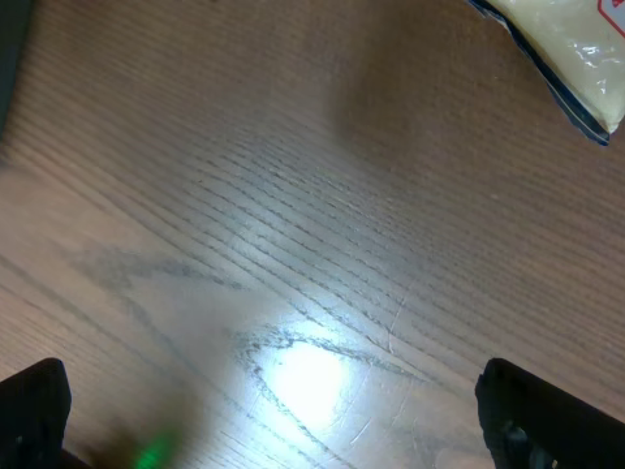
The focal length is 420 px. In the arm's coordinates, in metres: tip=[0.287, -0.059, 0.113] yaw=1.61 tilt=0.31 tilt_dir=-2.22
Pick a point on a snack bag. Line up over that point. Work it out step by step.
Snack bag: at (602, 44)
Going straight down, the gripper lands at: (325, 241)
Error right in the picture ~ 0.087 m
Error up in the picture ~ 0.082 m
Picture right, in the arm's axes = (cos(yaw), sin(yaw)) = (cos(1.61), sin(1.61)) = (-0.039, 0.999)
Picture up, in the arm's axes = (-sin(yaw), cos(yaw)) = (-0.999, -0.039)
Move = error right * picture right + error up * picture up = 0.087 * (-0.039, 0.999) + 0.082 * (-0.999, -0.039) = (-0.085, 0.084) m
New position = tip + move = (0.287, -0.059) + (-0.085, 0.084) = (0.202, 0.025) m
Length of the move = sqrt((-0.085)**2 + 0.084**2) = 0.120 m
Already lined up (within 0.02 m)? 0.120 >= 0.02, so no
